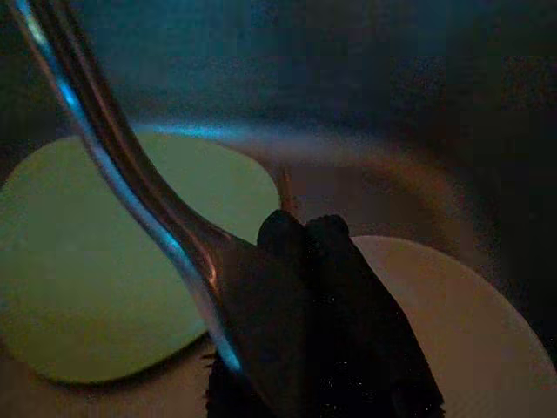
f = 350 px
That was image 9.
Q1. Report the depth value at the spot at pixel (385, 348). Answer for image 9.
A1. 5.6 centimeters.

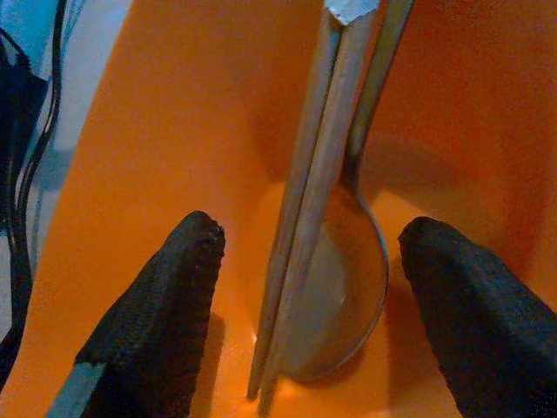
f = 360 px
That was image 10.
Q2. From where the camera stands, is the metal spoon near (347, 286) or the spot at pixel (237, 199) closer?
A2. The metal spoon near (347, 286).

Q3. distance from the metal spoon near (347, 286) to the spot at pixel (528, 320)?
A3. 6.0 centimeters.

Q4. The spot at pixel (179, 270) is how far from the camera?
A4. 7.3 centimeters.

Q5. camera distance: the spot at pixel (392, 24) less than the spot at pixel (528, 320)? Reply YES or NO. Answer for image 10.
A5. NO.

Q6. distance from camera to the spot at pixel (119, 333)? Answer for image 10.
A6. 6.1 centimeters.

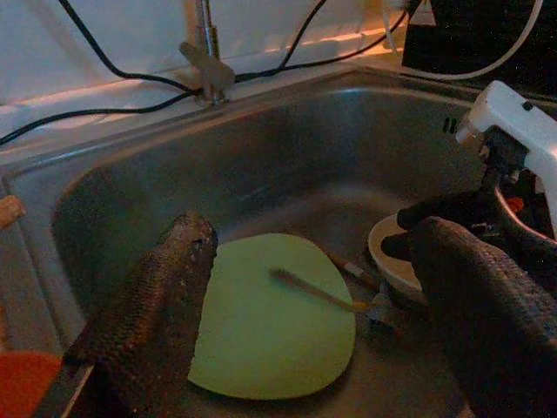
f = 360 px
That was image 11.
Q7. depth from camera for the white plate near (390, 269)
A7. 37.2 centimeters.

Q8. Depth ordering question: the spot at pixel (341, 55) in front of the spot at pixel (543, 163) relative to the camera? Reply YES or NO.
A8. NO.

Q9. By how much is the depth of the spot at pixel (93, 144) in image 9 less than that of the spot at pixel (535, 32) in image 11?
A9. 36.1 centimeters.

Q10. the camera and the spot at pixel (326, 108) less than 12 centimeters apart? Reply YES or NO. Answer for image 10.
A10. YES.

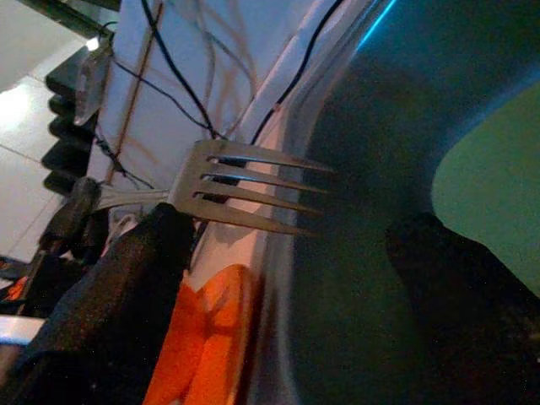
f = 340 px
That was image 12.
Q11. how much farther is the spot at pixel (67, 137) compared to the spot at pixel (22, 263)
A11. 46.7 centimeters.

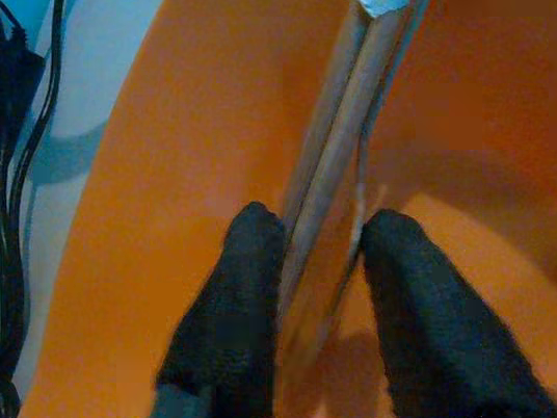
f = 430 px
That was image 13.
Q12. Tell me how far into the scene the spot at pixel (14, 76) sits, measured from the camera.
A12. 30.3 centimeters.

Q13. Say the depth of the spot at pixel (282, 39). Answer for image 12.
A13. 42.9 centimeters.

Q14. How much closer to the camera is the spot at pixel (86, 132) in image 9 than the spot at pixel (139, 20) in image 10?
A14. 4.8 centimeters.

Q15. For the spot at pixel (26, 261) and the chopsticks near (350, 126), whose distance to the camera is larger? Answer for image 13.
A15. The spot at pixel (26, 261).

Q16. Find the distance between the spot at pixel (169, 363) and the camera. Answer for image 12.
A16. 26.8 centimeters.

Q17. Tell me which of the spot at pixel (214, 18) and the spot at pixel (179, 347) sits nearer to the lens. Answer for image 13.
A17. The spot at pixel (179, 347).

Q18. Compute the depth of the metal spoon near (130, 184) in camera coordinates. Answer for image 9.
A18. 6.4 centimeters.

